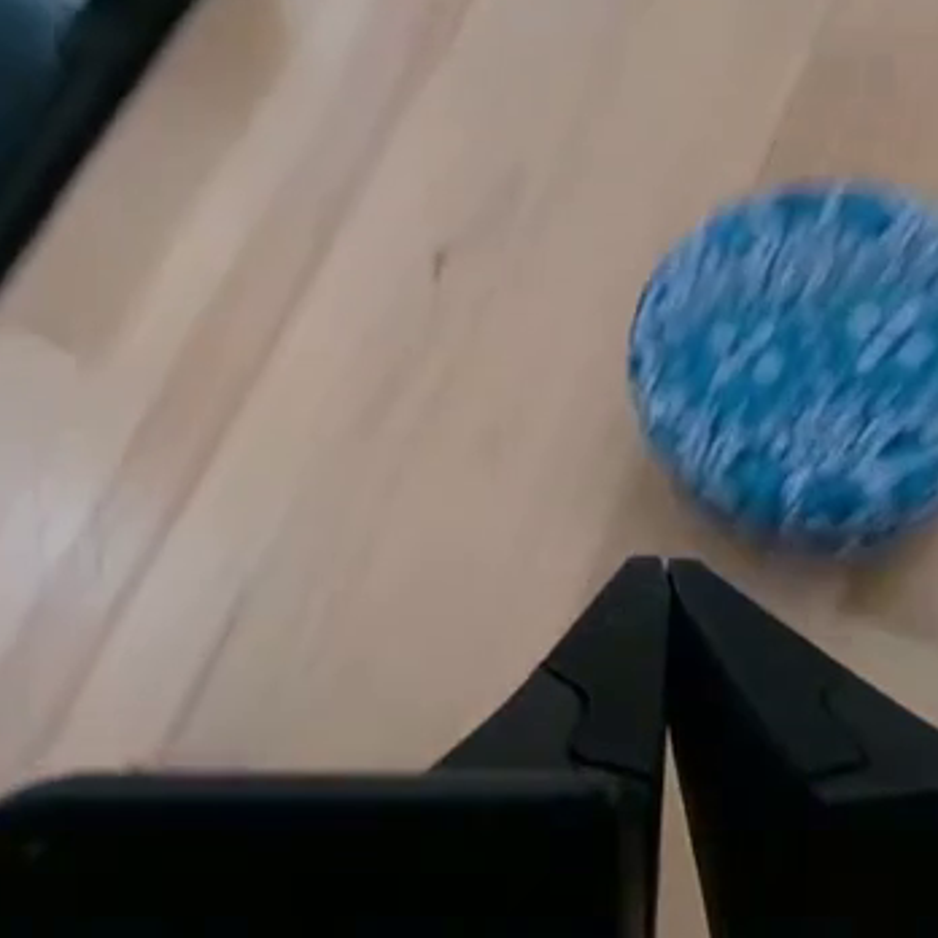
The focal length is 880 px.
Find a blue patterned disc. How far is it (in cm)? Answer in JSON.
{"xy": [826, 367], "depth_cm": 13.7}
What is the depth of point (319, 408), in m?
0.203
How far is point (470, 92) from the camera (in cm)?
22.8
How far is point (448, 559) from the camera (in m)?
0.183
